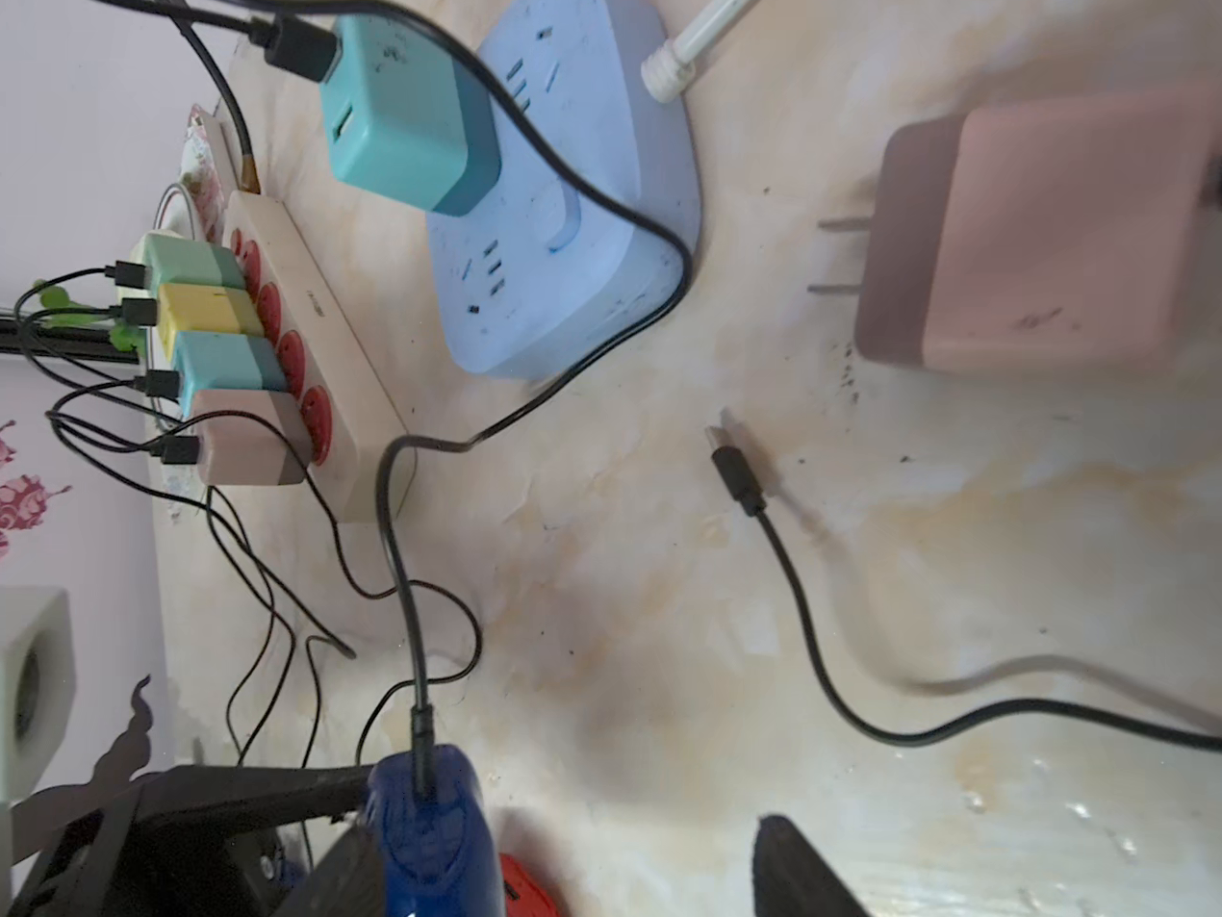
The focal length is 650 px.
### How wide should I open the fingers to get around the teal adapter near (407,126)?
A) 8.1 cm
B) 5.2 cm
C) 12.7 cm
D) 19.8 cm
B

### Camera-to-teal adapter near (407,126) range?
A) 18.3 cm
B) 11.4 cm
A

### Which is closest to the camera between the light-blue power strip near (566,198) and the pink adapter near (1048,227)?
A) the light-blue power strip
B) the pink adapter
B

